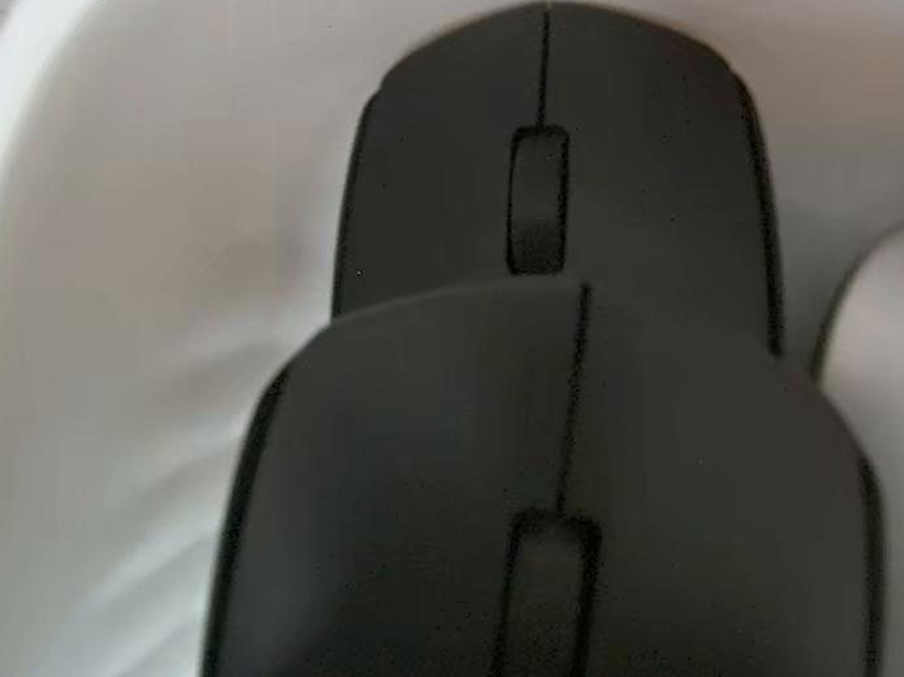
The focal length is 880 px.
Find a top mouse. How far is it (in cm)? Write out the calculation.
Location: (561, 137)
Edge pixels: (354, 150), (767, 185)
Size in the image = √((767 - 354)² + (185 - 150)²) = 414 px
Physical size ≈ 5.1 cm
Distance = focal length · physical size / size in the image = 880 · 5.1 / 414 = 10.8 cm
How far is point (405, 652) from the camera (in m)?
0.070
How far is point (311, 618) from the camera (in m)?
0.072
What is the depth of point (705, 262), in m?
0.104
